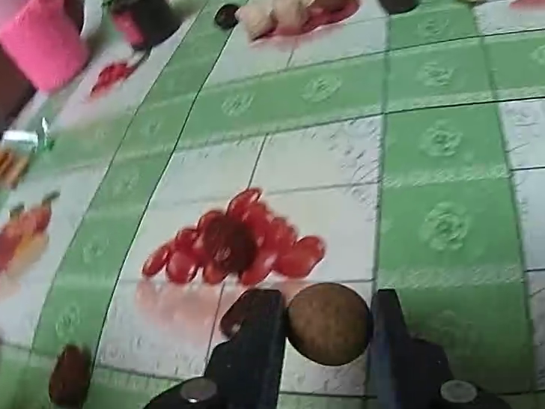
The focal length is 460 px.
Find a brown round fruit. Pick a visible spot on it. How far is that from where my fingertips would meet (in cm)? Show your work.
Where the fingertips would meet: at (328, 317), depth ~ 12.9 cm
Brown round fruit: at (327, 316), depth ~ 11.4 cm
Forward = object depth - fingertip depth = 11.4 - 12.9 = -1.5 cm
Right of the fingertips ~ 0.0 cm
Down from the fingertips ~ -0.4 cm
Distance = sqrt(forward**2 + right**2 + down**2) = sqrt((-1.5)**2 + 0.0**2 + (-0.4)**2) = 1.6 cm
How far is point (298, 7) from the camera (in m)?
0.322
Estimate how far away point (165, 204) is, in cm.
24.7
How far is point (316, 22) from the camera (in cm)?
32.9
